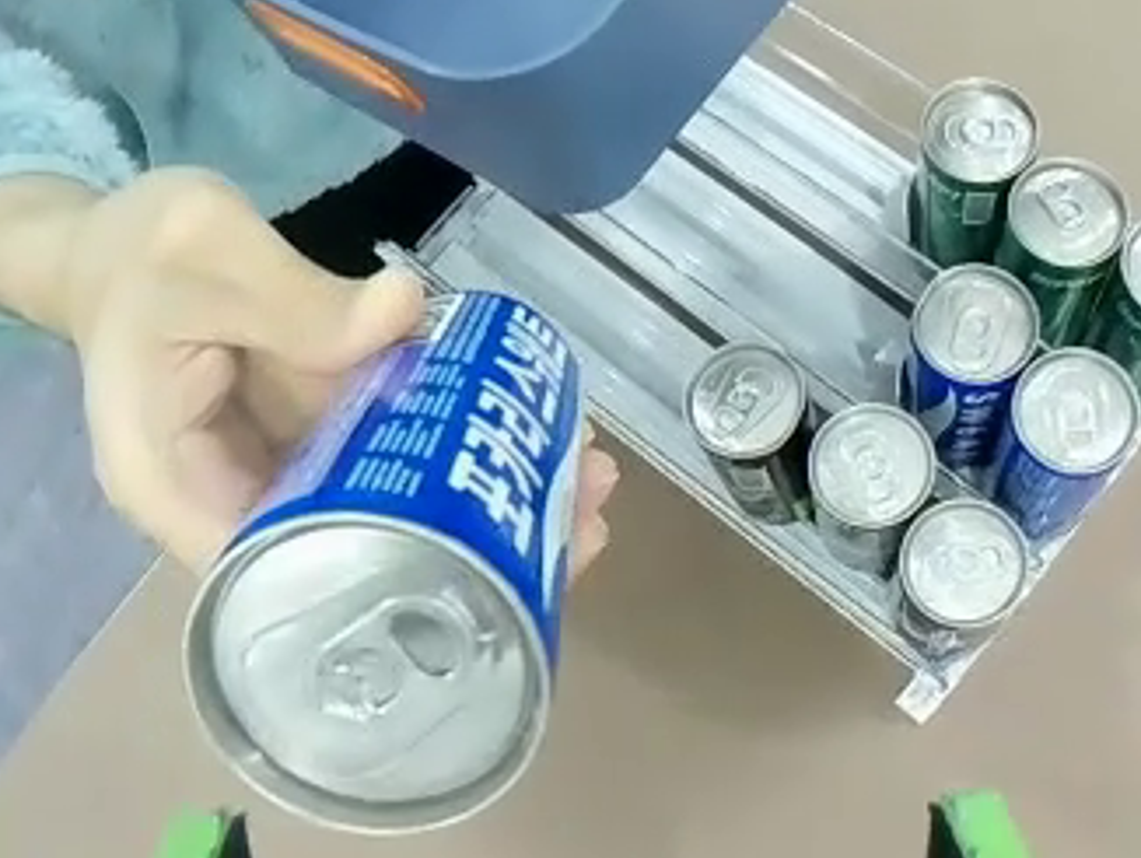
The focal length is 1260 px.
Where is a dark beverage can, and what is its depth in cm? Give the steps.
Position in the image: (747, 390)
Opposite edges: (694, 432), (810, 432)
Size in pixels = 810 − 694 = 116 px
Actual size ≈ 4.8 cm
Depth = focal length × actual size / size in pixels = 1260 × 4.8 / 116 = 52.1 cm
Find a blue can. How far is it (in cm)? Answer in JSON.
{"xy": [1072, 414], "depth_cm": 47.1}
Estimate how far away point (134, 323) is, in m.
0.294
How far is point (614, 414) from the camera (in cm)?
65.7
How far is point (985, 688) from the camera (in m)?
0.582
